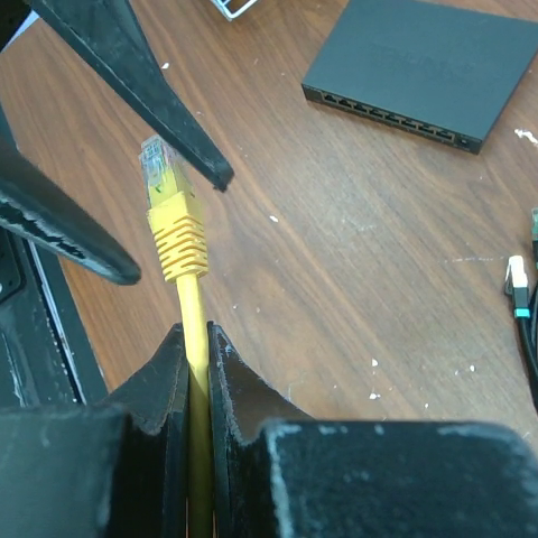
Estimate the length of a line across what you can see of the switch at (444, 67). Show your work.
Real size: about 15.8 cm
Opposite edges: (331, 31), (513, 90)
Apparent size = sqrt((513 - 331)^2 + (90 - 31)^2) = 191 px
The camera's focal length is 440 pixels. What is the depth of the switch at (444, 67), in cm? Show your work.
Distance from the camera = focal length * real size / apparent size = 440 * 15.8 / 191 = 36.4 cm
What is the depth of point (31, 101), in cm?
58.0
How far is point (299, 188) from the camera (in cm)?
40.4
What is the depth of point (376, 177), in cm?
37.8
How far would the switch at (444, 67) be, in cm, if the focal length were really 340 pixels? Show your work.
Distance from the camera = focal length * real size / apparent size = 340 * 15.8 / 191 = 28.1 cm
